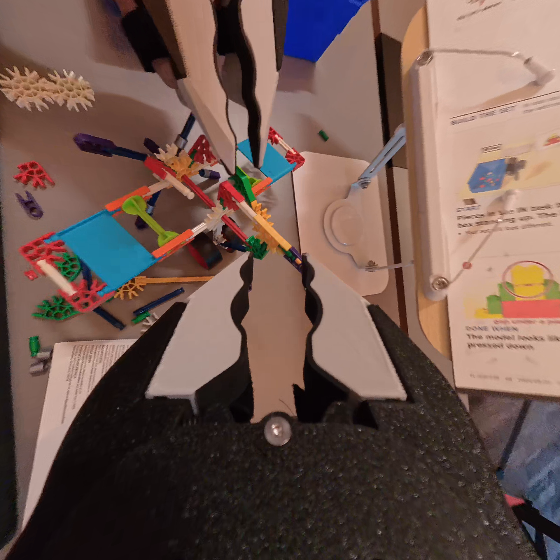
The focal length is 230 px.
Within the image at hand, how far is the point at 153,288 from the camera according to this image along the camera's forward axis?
263 millimetres

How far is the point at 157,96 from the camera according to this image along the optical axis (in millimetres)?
275

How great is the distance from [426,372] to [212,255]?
22.3 cm

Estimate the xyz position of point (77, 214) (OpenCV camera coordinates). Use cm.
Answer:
(-20.5, -6.7, 23.8)

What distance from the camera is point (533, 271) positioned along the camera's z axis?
18.5 cm

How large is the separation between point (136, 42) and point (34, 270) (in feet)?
0.698

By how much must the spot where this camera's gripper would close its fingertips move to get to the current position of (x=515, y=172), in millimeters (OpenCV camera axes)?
(191, -72, 38)

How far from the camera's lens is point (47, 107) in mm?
231

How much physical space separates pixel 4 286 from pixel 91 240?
10.9cm

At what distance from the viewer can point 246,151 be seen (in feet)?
0.813

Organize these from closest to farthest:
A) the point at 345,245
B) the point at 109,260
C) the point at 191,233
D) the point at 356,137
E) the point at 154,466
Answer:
the point at 154,466 → the point at 109,260 → the point at 191,233 → the point at 345,245 → the point at 356,137

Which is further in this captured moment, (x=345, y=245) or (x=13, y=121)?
(x=345, y=245)

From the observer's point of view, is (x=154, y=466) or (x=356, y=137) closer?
(x=154, y=466)

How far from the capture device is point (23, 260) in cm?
21.9

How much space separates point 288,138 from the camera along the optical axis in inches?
13.58

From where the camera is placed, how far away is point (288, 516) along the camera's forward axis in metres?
0.040

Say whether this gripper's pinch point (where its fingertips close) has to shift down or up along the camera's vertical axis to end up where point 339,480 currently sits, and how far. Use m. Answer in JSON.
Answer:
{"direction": "down", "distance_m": 0.053}

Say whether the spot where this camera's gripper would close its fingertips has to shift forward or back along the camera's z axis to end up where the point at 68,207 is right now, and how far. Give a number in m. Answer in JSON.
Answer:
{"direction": "forward", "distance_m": 0.083}

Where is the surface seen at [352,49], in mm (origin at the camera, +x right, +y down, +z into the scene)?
(125, -399, 407)

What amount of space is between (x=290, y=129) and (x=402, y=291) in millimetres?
329

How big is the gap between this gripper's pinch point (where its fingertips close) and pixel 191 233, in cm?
10.1

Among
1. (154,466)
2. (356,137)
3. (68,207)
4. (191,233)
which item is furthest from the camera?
(356,137)

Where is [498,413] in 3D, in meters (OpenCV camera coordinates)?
(1.813, 1.110, 1.954)

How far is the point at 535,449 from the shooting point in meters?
2.140

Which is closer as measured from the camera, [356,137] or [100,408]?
[100,408]

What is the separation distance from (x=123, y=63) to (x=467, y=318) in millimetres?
437

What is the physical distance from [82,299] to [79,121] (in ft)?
0.667
